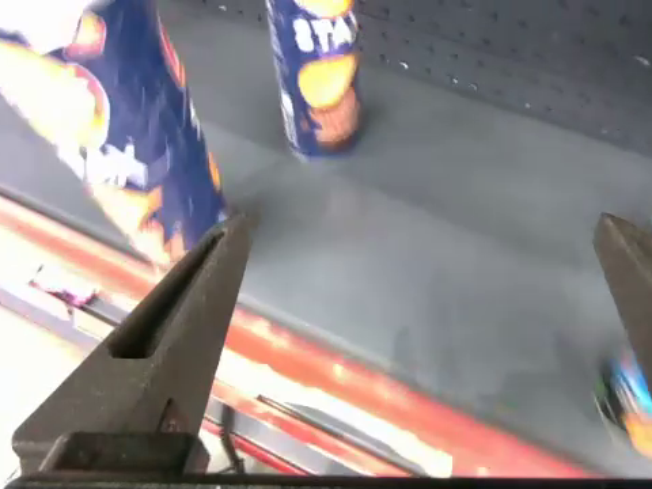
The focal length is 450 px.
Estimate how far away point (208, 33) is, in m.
0.491
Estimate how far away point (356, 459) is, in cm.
27.3
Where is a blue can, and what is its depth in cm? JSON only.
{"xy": [313, 25], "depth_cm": 27.5}
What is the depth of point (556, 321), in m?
0.315
